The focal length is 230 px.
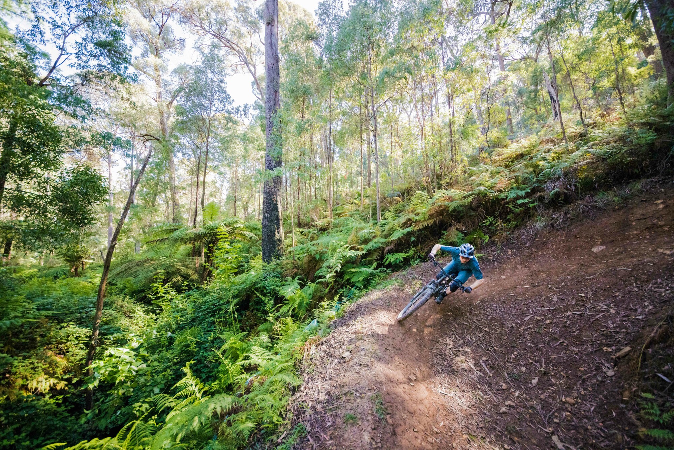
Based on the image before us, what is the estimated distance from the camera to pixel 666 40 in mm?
5637

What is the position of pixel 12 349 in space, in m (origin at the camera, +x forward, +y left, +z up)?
(4.21, 5.91, -2.26)

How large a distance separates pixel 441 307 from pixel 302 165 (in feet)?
19.4

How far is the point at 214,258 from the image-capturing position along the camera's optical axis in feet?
20.8

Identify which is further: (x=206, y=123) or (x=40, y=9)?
(x=206, y=123)

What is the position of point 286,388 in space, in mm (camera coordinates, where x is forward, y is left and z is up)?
(2908, 630, -2051)

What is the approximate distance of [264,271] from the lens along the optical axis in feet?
24.5

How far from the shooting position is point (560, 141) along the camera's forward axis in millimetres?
7938

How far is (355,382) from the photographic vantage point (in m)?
2.75

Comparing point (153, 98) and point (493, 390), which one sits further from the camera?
point (153, 98)

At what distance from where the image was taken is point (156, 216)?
19531mm

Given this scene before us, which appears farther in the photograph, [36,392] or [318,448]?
[36,392]

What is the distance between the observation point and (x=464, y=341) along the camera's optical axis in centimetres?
385

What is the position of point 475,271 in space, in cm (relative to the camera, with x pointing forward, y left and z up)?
(395, -237, -79)

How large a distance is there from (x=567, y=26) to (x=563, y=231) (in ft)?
23.3

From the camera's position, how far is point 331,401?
259 cm

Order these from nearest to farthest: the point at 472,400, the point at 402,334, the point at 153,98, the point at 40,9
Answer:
the point at 472,400 → the point at 402,334 → the point at 40,9 → the point at 153,98

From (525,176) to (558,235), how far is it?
1.95 meters

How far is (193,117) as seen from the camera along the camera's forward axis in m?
14.2

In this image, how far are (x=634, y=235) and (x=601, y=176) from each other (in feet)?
6.12

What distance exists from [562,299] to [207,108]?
1774 centimetres

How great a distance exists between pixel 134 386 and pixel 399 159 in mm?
19113

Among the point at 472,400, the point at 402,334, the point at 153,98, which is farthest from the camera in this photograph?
the point at 153,98
